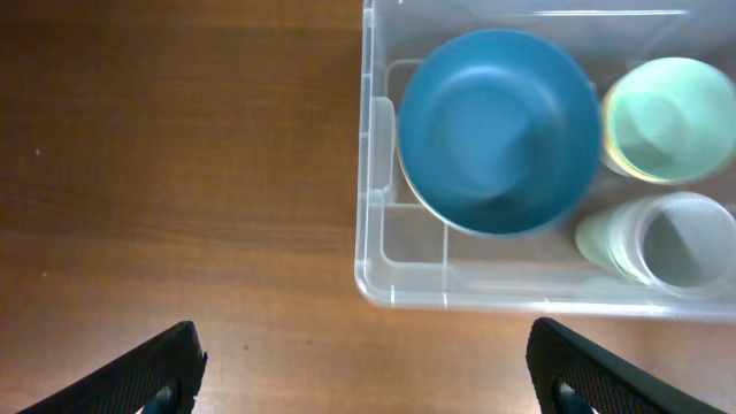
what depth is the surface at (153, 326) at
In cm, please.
Close to 45 centimeters.
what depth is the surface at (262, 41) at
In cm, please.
Close to 46 centimeters.
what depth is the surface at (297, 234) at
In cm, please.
Close to 45 centimeters.
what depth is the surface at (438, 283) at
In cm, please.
Close to 43 centimeters.
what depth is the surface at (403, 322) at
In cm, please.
Close to 43 centimeters.
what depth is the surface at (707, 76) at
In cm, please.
Close to 36 centimeters.
